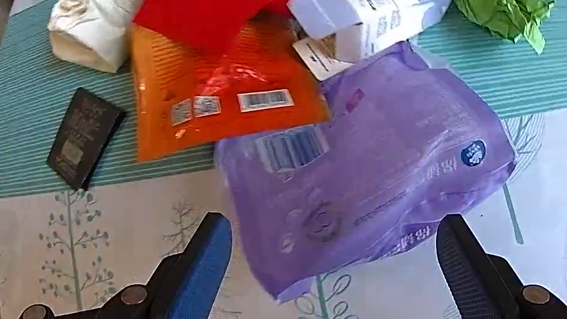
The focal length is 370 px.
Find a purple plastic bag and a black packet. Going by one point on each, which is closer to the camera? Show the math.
Purple plastic bag: at (366, 161), depth ≈ 16.5 cm
Black packet: at (84, 147), depth ≈ 24.4 cm
Compare the depths: 16.5 < 24.4
Answer: purple plastic bag
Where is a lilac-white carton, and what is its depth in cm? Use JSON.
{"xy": [377, 11], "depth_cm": 22.0}
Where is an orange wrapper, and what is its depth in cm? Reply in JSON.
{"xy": [227, 94], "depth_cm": 20.5}
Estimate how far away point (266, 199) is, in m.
0.179
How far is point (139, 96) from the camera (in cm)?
20.8
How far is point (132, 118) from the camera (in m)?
0.258
